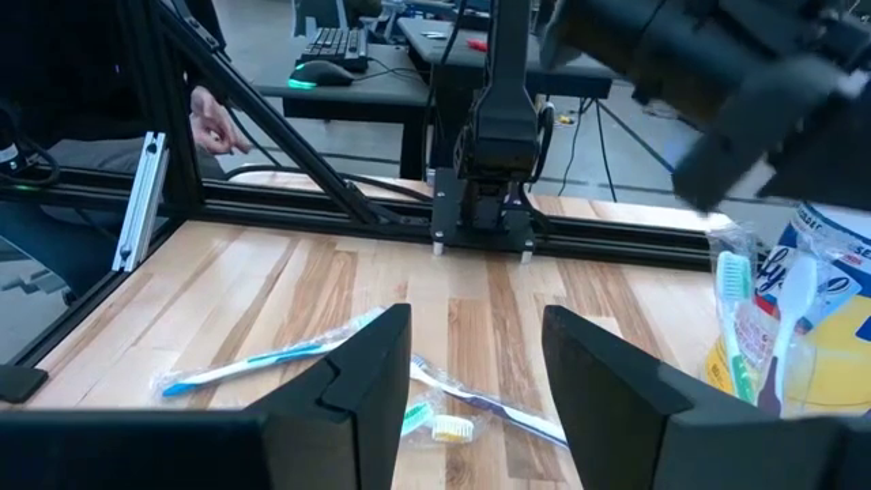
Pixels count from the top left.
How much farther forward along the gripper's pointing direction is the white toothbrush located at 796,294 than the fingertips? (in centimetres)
10.4 centimetres

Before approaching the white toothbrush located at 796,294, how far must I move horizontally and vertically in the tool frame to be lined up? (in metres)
Right by 0.173 metres and down by 0.046 metres

